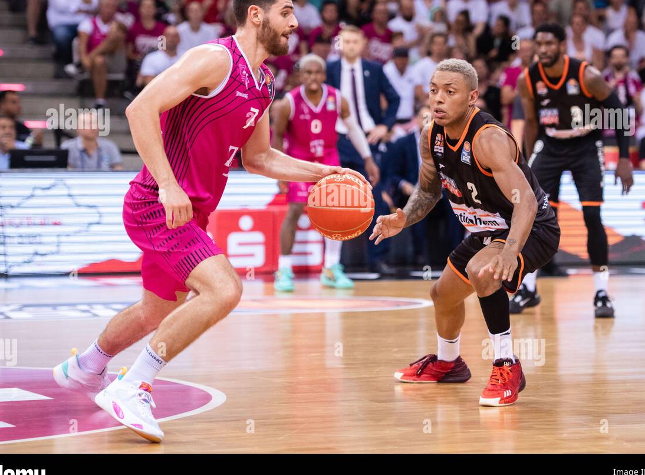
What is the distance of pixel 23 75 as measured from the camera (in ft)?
44.5

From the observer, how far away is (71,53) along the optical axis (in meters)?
13.5

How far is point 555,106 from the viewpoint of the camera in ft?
27.3

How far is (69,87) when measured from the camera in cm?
1353

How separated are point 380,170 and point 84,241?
367cm

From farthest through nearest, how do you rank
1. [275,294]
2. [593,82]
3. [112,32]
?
[112,32]
[275,294]
[593,82]

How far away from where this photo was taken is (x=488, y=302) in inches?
203

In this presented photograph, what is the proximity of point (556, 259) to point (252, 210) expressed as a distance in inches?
149

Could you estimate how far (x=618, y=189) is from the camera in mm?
12392

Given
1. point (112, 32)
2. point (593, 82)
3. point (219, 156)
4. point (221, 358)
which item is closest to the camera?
point (219, 156)

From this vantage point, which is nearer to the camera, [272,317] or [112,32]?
[272,317]

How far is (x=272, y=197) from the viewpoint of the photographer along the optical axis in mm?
11553

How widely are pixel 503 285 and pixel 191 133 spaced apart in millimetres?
1834

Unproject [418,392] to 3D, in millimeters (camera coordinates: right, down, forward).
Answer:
(515, 828, 5316)

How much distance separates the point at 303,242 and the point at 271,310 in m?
3.22

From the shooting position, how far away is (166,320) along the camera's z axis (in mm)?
4283

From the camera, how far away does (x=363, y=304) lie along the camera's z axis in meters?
9.04

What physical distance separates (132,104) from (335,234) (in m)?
1.44

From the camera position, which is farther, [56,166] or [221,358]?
[56,166]

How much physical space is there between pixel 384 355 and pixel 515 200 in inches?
75.3

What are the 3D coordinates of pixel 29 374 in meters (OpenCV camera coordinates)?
(-1.68, 0.78, 5.74)

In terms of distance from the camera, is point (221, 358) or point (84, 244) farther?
point (84, 244)

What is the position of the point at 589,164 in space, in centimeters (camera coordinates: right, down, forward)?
(224, -61, 828)
